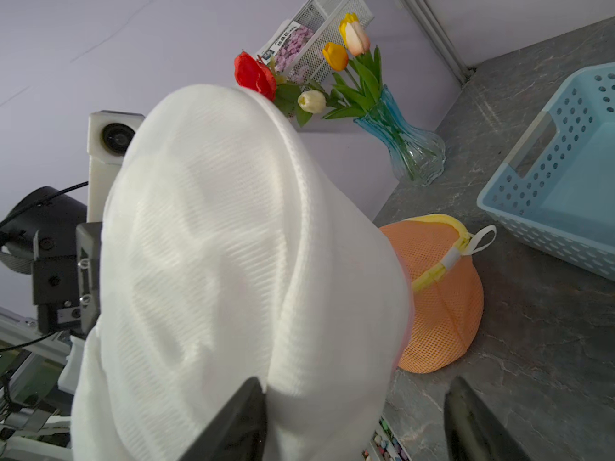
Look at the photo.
Q1. Work out how far point column 147, row 62 is from the camera's viewpoint.
A. 212.9 cm
B. 114.7 cm
C. 395.3 cm
D. 61.8 cm
A1. D

Q2. From this vantage point, how far off is the laundry bag at pixel column 203, row 264?
A. 10.9 cm
B. 88.5 cm
C. 44.0 cm
D. 21.9 cm
A2. A

Q3. I need to know: is point column 381, row 443 nearer the camera than the vase at pixel column 409, row 149 is?
A. Yes
B. No
A3. A

